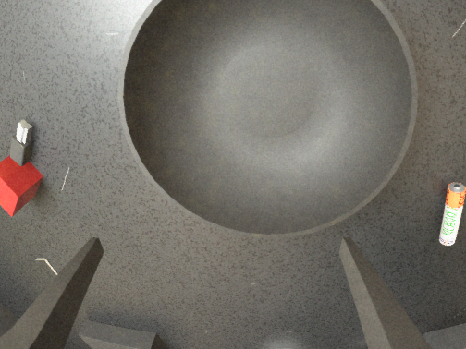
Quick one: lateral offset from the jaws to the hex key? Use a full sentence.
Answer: The side offset from the fingertips to the hex key works out to 8.6 inches left.
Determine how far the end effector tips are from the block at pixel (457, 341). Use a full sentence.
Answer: From the fingertips, the distance to the block at pixel (457, 341) comes to 13.9 inches.
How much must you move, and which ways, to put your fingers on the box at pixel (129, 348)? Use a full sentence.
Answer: The move that takes the tool tip to the box at pixel (129, 348), in its own frame, is 5.1 inches left, 10.4 inches down and 3.3 inches forward.
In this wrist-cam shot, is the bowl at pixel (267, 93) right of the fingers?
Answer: yes
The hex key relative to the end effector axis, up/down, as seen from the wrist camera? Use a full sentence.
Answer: In the wrist view, the vertical jog that puts the tool tip in line with the hex key is 6.3 inches down.
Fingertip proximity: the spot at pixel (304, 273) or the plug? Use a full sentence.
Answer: From the fingertips, the nearer of the spot at pixel (304, 273) and the plug is the spot at pixel (304, 273).
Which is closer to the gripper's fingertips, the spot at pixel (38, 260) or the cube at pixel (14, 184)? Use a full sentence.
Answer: The fingertips lie closer to one of the spot at pixel (38, 260) and the cube at pixel (14, 184): the cube at pixel (14, 184).
